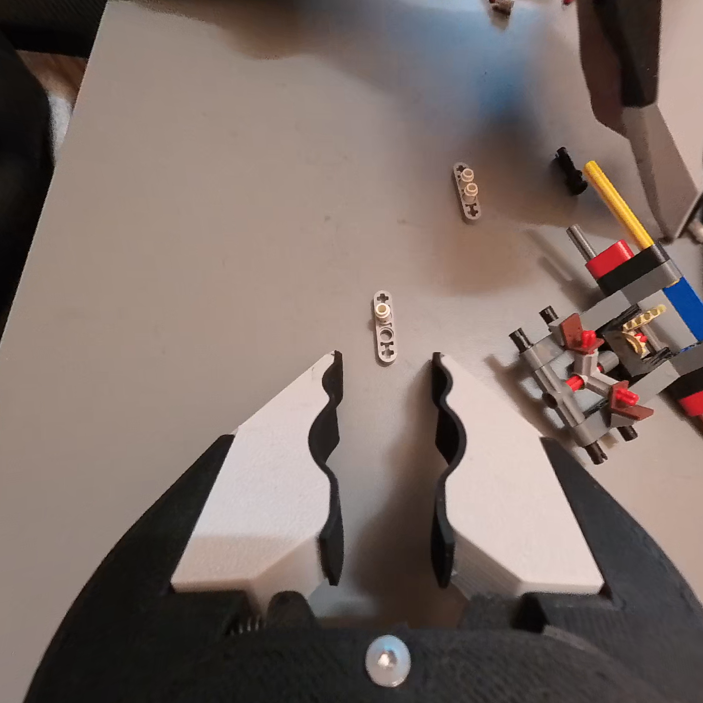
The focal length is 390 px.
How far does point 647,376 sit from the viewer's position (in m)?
0.132

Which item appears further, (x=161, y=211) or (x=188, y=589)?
(x=161, y=211)

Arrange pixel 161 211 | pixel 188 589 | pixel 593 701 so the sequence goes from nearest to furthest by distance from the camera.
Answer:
pixel 593 701 < pixel 188 589 < pixel 161 211

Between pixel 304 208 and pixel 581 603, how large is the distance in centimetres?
17.7

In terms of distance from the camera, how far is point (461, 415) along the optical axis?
0.096m

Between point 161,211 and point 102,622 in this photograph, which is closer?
point 102,622

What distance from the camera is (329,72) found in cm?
21.6

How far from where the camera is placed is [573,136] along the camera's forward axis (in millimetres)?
193

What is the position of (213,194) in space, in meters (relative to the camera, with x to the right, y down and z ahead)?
(-0.060, -0.069, 0.192)

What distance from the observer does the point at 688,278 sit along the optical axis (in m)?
0.161

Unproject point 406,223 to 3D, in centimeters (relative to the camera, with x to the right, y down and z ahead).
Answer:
(2.6, -5.6, 18.0)

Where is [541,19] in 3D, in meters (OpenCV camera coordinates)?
(0.107, -0.180, 0.224)

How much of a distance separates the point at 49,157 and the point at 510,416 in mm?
281

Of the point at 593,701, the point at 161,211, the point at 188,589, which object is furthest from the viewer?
the point at 161,211

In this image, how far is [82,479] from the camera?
14.7 cm

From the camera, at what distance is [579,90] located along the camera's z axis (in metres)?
0.204

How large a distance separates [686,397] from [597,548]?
11.5 cm

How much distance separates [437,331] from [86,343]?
0.464 feet

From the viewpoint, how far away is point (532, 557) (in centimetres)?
6.0

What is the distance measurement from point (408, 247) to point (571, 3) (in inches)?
7.32

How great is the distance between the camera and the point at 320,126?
0.203 metres

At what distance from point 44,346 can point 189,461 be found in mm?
77
